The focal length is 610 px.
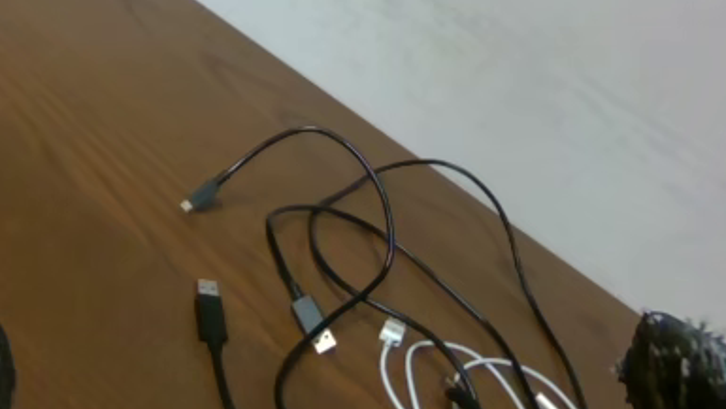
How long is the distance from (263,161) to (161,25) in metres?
0.206

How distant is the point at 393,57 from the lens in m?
0.615

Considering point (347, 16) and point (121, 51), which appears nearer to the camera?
point (121, 51)

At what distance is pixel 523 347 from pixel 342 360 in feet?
0.548

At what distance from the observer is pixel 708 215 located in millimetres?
576

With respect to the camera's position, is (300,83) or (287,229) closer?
(287,229)

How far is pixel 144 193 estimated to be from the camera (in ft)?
1.234

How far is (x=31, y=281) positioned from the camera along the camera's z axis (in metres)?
0.285

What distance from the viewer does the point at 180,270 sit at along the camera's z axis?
13.50 inches

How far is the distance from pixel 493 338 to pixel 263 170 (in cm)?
20.8

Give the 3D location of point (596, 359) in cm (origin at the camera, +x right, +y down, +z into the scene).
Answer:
(18.1, 12.0, 50.5)

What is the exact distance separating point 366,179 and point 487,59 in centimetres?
16.9

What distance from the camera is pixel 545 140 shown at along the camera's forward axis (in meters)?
0.596

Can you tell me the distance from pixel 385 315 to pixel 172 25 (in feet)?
1.200

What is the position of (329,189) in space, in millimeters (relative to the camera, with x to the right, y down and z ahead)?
(-28, -13, 495)

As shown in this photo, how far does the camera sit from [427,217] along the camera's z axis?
1.789 ft

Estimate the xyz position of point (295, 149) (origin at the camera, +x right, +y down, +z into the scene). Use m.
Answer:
(-0.058, -0.047, 0.515)

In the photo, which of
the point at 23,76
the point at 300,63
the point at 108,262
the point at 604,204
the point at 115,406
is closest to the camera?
the point at 115,406

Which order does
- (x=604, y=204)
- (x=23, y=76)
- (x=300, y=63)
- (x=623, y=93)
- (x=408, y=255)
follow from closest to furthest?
1. (x=23, y=76)
2. (x=408, y=255)
3. (x=623, y=93)
4. (x=604, y=204)
5. (x=300, y=63)

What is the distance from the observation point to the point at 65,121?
0.387 m

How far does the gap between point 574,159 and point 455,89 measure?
0.129m

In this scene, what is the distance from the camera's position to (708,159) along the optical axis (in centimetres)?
55.9
